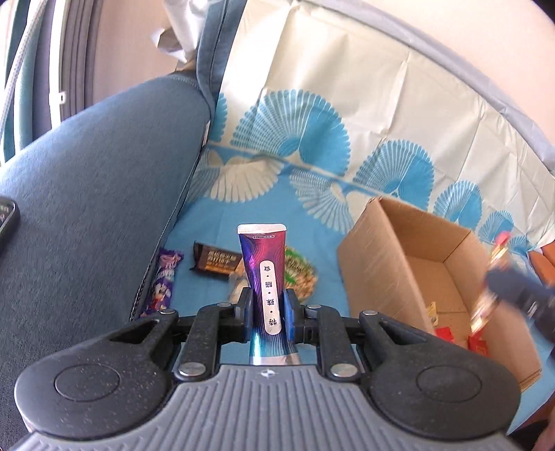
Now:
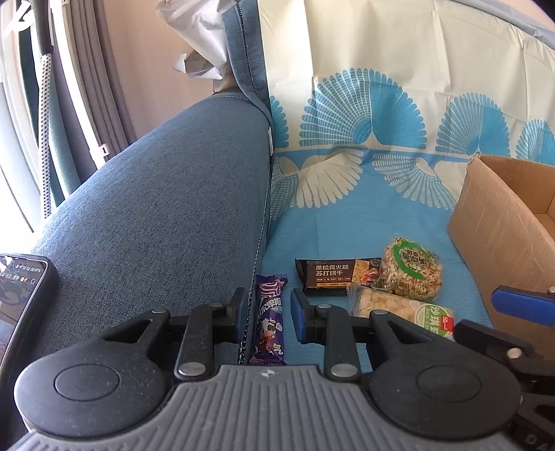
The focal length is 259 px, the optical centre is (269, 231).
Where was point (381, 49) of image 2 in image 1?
[336, 80]
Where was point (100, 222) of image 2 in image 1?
[53, 179]
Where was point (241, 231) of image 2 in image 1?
[154, 209]
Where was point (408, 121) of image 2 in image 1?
[335, 149]
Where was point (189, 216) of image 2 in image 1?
[119, 189]
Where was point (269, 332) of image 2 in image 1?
[159, 295]
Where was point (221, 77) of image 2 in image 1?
[186, 60]
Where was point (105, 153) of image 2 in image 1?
[62, 100]
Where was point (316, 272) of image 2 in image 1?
[208, 256]
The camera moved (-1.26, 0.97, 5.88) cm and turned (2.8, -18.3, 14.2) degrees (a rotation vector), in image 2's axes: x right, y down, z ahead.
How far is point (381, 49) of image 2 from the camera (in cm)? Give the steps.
Same point in image 1: (336, 80)
Lens distortion: too large to triangulate
Depth by eye ≈ 38.2 cm
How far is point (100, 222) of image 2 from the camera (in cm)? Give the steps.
Same point in image 1: (53, 179)
Lens distortion: too large to triangulate
Depth by eye ≈ 14.1 cm
